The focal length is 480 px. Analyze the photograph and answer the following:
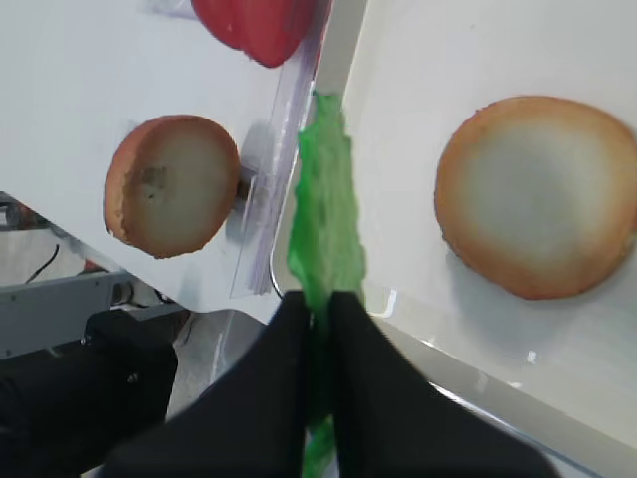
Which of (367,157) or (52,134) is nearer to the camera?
(367,157)

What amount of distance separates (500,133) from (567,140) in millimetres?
29

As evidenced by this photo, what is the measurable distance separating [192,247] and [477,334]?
0.182m

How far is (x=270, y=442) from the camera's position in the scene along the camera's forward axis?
0.059 m

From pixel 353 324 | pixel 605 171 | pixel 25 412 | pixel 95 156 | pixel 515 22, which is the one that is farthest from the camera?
pixel 95 156

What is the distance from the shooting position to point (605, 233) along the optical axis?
21.4 centimetres

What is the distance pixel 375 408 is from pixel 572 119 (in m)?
0.198

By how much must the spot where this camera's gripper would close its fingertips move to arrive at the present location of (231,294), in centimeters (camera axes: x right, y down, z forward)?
(-6.6, 2.7, 23.7)

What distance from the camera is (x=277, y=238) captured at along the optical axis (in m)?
0.303

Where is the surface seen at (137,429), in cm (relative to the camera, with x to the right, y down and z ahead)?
(-15.5, 17.4, 41.5)

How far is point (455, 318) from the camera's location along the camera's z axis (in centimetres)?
27.3

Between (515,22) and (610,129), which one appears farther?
(515,22)

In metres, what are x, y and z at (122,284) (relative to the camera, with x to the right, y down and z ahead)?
(-0.518, 0.158, 1.276)

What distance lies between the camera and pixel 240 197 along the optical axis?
34.9 cm

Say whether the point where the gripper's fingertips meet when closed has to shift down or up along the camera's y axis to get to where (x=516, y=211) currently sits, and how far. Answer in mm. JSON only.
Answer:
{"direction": "up", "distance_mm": 31}

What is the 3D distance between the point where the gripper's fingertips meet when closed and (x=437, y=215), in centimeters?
14.6

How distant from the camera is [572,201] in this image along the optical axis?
21.9 cm

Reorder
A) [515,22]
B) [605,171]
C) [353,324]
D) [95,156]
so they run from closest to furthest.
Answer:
[353,324], [605,171], [515,22], [95,156]

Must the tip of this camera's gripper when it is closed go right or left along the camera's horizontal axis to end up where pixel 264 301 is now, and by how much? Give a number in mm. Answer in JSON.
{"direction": "left", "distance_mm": 40}

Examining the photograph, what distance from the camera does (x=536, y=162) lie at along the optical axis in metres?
0.225

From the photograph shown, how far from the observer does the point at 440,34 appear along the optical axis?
270 mm

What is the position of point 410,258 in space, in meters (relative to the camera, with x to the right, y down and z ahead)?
(0.052, 0.020, 0.285)

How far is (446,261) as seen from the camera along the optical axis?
0.274 metres

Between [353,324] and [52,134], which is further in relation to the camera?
[52,134]

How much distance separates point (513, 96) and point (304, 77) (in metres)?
0.122

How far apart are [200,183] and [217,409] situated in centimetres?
25.3

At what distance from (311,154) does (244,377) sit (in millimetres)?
62
